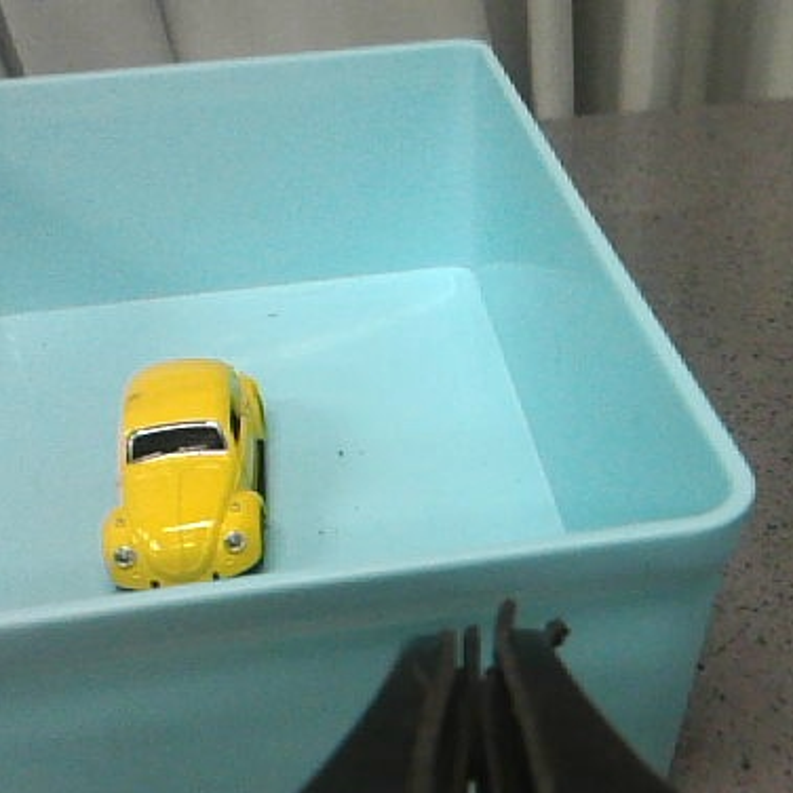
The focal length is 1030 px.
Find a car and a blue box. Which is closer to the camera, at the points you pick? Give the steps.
Car: pixel (186, 526), depth ≈ 30.1 cm
Blue box: pixel (32, 743), depth ≈ 18.7 cm
Depths: 18.7 < 30.1
Closer to the camera: blue box
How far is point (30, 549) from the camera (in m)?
0.33
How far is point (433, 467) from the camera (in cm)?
35.8
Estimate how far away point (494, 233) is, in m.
0.41
